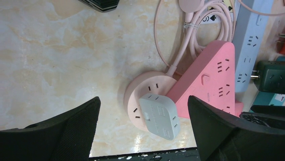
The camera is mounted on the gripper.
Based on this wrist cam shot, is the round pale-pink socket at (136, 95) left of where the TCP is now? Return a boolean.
true
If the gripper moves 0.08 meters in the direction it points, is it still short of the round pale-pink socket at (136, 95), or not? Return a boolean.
false
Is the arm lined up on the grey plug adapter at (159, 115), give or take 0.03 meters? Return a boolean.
false
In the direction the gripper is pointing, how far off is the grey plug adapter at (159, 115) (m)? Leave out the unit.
0.008
